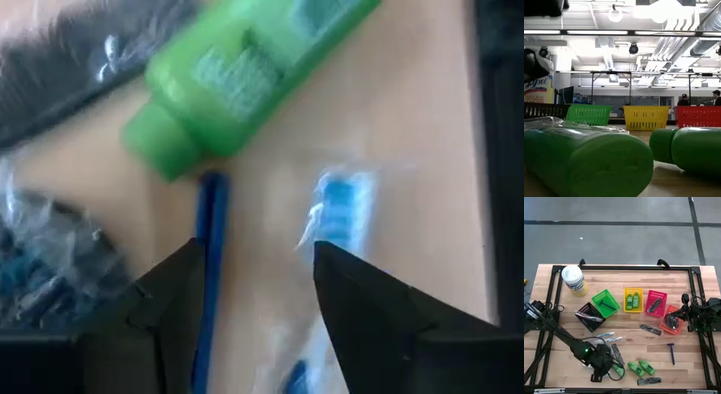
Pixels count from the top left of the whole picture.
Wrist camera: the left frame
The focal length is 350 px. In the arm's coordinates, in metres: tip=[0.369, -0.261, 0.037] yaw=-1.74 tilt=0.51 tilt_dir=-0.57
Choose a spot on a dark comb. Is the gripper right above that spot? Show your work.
Dark comb: pixel (3, 89)
Spot straight below the gripper: (240, 259)
Gap right in the picture ≈ -0.080 m
Gap up in the picture ≈ 0.055 m
Picture right, in the arm's axes = (cos(yaw), sin(yaw)) = (cos(-1.74), sin(-1.74)) = (-0.168, -0.986)
Picture up, in the arm's axes = (-sin(yaw), cos(yaw)) = (0.986, -0.168)
Move = gap right * picture right + gap up * picture up = -0.080 * (-0.168, -0.986) + 0.055 * (0.986, -0.168) = (0.068, 0.070) m
Goal = tip + move = (0.369, -0.261) + (0.068, 0.070) = (0.437, -0.191) m
Length of the move = sqrt(0.068^2 + 0.070^2) = 0.098 m
Lined up (within 0.02 m)? 0.098 >= 0.02, so no
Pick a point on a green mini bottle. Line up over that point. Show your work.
Green mini bottle: pixel (239, 72)
Spot straight below the gripper: (240, 259)
Gap right in the picture ≈ -0.009 m
Gap up in the picture ≈ 0.056 m
Picture right, in the arm's axes = (cos(yaw), sin(yaw)) = (cos(-1.74), sin(-1.74)) = (-0.168, -0.986)
Picture up, in the arm's axes = (-sin(yaw), cos(yaw)) = (0.986, -0.168)
Move = gap right * picture right + gap up * picture up = -0.009 * (-0.168, -0.986) + 0.056 * (0.986, -0.168) = (0.057, -0.001) m
Goal = tip + move = (0.369, -0.261) + (0.057, -0.001) = (0.426, -0.262) m
Length of the move = sqrt(0.057^2 + (-0.001)^2) = 0.057 m
Lined up to begin with (within 0.02 m)? 0.057 >= 0.02, so no
